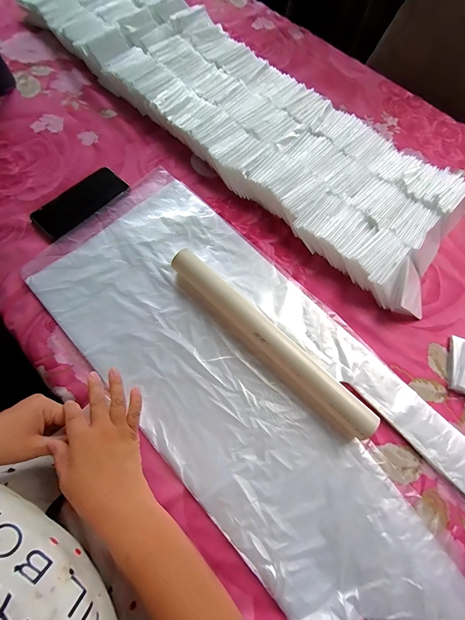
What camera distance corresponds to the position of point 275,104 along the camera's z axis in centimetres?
53.2

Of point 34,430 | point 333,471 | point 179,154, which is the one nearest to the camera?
point 34,430

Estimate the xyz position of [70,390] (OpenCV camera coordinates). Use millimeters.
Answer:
(-224, 112, 375)

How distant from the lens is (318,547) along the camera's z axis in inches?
12.68

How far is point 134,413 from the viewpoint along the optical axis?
312 mm

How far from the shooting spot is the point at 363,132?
1.683 feet

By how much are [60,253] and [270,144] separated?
41.3 cm

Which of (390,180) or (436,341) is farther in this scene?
(390,180)

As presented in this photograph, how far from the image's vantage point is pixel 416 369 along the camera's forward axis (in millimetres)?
408

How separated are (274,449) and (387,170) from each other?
19.68 inches

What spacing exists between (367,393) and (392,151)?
0.439m

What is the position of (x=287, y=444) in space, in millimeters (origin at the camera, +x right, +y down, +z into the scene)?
(73, 181, 364)

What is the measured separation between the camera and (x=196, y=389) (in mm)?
385

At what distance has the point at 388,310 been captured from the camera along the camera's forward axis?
0.439 metres

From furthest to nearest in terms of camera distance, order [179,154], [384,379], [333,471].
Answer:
1. [179,154]
2. [384,379]
3. [333,471]

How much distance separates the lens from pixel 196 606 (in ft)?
0.772

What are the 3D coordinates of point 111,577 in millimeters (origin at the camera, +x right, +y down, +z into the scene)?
(-129, 286, 290)

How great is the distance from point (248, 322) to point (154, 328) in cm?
14.4

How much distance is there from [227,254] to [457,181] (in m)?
0.416

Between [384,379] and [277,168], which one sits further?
[277,168]

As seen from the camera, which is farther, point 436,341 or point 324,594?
point 436,341

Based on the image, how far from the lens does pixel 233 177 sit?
48.7 centimetres

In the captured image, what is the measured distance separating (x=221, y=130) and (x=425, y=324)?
492mm
